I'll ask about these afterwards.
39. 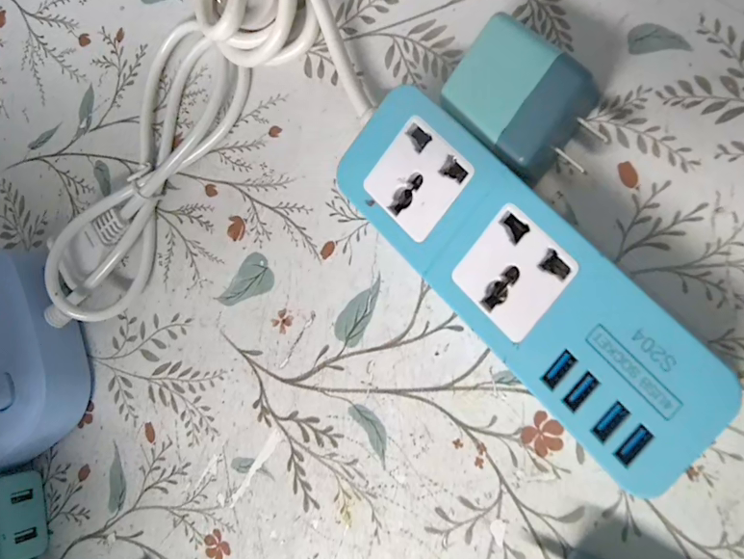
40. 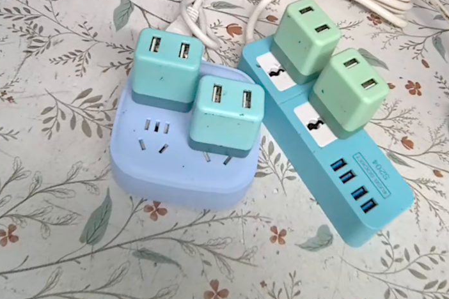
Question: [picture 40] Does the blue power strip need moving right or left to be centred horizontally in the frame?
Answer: left

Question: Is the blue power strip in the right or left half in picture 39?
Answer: right

